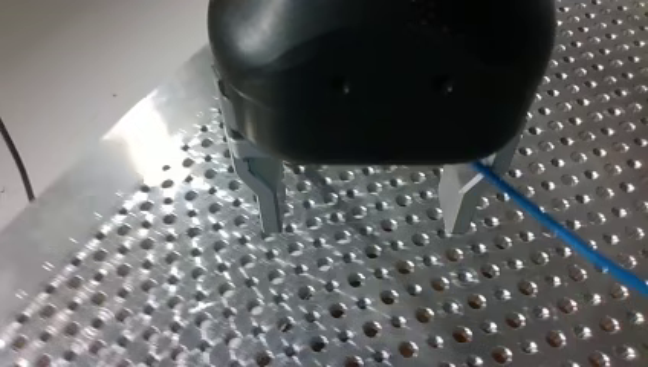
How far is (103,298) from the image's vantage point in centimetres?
26.1

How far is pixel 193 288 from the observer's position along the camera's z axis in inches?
10.21

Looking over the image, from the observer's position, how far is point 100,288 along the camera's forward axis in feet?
0.87

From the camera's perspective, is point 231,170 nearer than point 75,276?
No

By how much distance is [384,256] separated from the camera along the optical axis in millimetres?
258

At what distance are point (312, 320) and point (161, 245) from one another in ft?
0.34

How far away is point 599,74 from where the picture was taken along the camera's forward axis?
324 millimetres

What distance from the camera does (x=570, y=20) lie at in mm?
353

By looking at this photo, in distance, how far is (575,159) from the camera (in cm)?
28.8

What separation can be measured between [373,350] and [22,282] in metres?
0.21

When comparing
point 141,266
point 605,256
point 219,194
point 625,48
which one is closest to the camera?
point 605,256

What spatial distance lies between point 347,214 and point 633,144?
0.596 feet

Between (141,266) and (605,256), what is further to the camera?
(141,266)

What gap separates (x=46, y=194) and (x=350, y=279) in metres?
0.21

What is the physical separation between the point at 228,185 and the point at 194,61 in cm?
13.2

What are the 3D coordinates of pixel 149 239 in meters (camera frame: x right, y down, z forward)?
(-0.108, 0.025, 0.280)

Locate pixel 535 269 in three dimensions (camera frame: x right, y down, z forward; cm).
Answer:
(10.8, 3.8, 24.5)

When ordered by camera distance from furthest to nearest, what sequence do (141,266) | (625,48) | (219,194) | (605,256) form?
1. (625,48)
2. (219,194)
3. (141,266)
4. (605,256)

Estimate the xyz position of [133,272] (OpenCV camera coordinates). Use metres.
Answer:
(-0.112, 0.043, 0.268)

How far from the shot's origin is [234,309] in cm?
25.0

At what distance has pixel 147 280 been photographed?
0.27m

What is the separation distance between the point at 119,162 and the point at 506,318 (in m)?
0.26
